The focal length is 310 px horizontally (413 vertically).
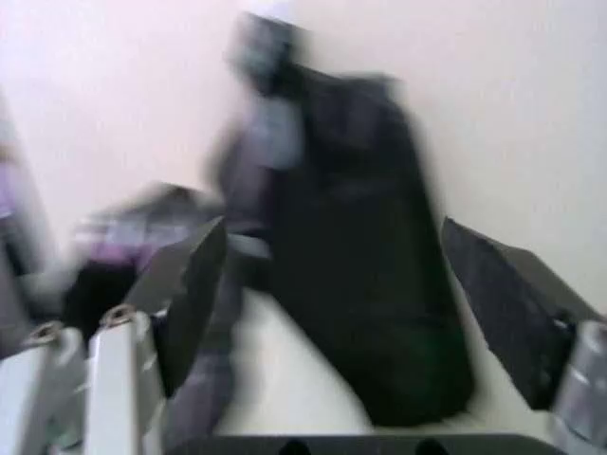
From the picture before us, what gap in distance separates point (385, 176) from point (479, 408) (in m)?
0.220

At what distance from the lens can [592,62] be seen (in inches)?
11.26

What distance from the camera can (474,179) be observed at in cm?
34.4

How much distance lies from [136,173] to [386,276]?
0.477 meters

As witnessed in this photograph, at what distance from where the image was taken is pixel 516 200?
12.95 inches

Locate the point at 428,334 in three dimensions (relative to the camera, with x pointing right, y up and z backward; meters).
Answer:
(0.143, -0.088, -0.345)

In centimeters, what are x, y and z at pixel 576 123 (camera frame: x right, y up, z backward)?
(26.9, 7.7, -29.8)

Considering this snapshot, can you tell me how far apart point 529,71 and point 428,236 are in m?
0.157

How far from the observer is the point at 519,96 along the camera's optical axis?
313 mm

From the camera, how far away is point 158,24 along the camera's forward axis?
0.495 meters

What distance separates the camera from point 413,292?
0.347m

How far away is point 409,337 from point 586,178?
21.1 centimetres

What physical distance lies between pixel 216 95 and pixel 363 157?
25.1cm

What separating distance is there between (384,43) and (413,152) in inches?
4.12

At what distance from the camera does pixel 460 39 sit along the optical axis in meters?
0.327

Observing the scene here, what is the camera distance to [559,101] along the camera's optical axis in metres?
0.301

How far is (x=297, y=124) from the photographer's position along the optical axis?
0.371 m

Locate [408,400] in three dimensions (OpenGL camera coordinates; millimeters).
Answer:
(125, -150, -357)
